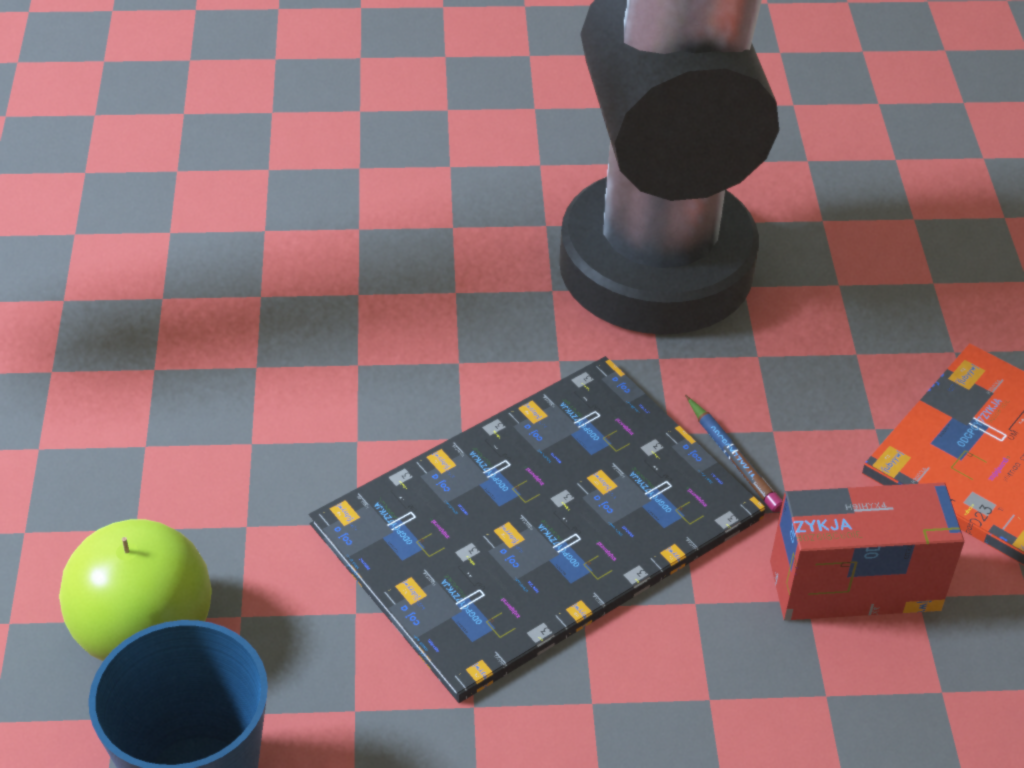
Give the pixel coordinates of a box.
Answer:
[865, 550]

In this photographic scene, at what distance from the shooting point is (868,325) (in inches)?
42.96

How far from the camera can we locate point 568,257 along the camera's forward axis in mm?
1083

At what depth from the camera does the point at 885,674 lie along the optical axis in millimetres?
919

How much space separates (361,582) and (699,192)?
0.29m

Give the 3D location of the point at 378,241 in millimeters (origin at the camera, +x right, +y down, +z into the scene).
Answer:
(-84, -90, 1132)

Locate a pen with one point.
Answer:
(737, 457)

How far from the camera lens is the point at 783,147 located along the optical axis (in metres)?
1.21

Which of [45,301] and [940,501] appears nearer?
[940,501]

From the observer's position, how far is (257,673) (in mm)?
817

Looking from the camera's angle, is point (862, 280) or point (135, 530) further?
point (862, 280)

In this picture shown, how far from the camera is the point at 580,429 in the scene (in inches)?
40.00

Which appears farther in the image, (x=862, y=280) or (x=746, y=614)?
(x=862, y=280)

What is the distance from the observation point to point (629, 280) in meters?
1.06

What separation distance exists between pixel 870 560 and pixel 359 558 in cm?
26.6

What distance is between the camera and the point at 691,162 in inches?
39.06

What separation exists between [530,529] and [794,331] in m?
0.23

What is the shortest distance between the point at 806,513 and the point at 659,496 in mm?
100

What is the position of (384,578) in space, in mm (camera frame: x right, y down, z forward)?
(-67, 102, 942)
